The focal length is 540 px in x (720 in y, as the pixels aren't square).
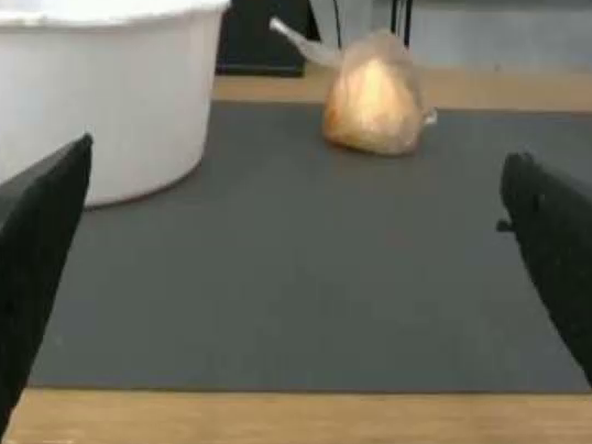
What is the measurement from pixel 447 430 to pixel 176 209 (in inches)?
7.69

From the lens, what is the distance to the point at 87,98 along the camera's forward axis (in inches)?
11.54

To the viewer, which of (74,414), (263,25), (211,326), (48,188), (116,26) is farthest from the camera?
(263,25)

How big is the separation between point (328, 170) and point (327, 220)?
0.244 feet

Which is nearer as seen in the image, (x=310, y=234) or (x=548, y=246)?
(x=548, y=246)

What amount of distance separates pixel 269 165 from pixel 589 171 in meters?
0.26

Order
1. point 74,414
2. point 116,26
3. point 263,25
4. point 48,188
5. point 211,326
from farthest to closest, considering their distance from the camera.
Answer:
point 263,25 → point 116,26 → point 211,326 → point 74,414 → point 48,188

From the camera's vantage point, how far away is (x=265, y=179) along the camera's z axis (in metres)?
0.39

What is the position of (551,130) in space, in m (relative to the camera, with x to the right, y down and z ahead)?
(0.249, -0.069, 0.538)

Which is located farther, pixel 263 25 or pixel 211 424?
pixel 263 25

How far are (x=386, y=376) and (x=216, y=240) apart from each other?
123 millimetres

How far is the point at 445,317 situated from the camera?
26.1cm

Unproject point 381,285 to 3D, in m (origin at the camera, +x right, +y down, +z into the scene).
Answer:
(0.043, 0.024, 0.281)

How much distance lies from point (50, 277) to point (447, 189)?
327mm

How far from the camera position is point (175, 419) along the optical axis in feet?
0.66

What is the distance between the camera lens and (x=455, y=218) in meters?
0.35

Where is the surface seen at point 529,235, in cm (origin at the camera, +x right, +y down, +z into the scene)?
(5.3, 0.2, 12.6)

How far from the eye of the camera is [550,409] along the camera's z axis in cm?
21.7

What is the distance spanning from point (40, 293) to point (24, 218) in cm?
1.4

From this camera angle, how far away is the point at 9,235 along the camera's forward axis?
91 millimetres

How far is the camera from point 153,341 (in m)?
0.23

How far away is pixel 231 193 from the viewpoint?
0.36 m

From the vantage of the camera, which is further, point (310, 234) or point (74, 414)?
point (310, 234)
